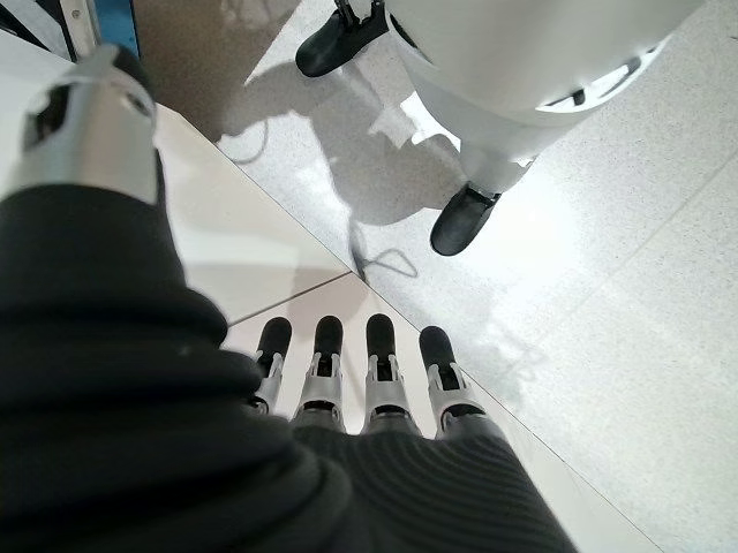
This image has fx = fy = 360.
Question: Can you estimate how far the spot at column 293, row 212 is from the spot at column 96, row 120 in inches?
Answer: ~23.4 in

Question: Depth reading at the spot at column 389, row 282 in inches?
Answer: ~24.8 in

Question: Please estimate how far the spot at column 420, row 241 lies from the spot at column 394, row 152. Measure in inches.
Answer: ~6.3 in

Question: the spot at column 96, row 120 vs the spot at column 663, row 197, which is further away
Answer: The spot at column 663, row 197

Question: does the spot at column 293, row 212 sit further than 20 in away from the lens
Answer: Yes

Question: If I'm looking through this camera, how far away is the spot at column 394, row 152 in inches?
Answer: ~24.5 in

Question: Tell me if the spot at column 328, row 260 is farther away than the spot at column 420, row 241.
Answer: No

